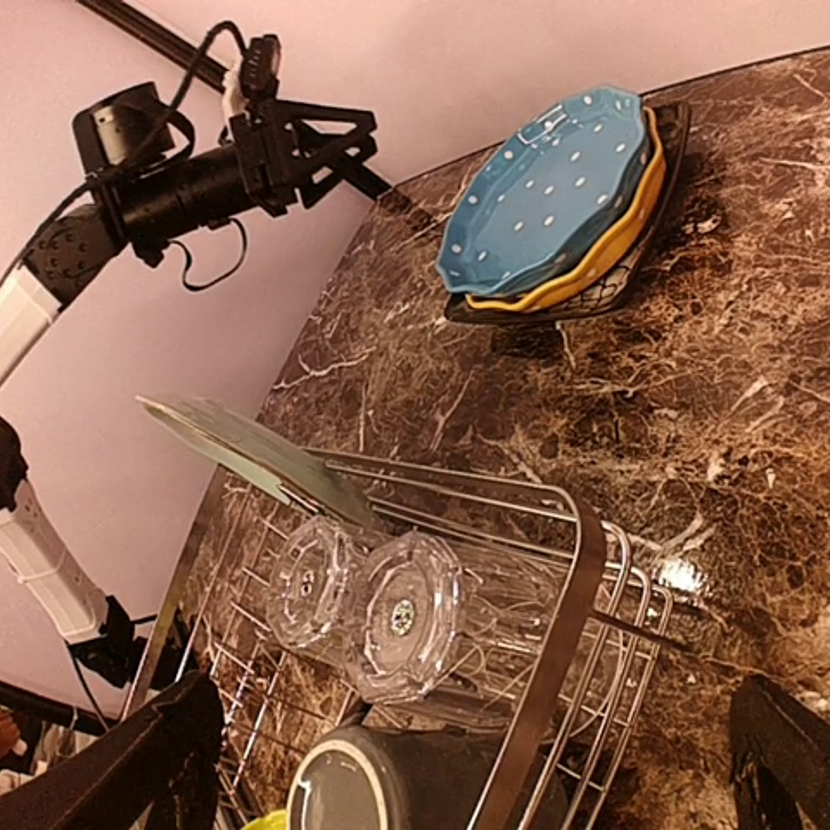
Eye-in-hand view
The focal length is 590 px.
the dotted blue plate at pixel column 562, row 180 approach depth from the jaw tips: 37.0 centimetres
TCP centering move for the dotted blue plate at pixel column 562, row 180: Right 6.1 centimetres, then up 6.8 centimetres
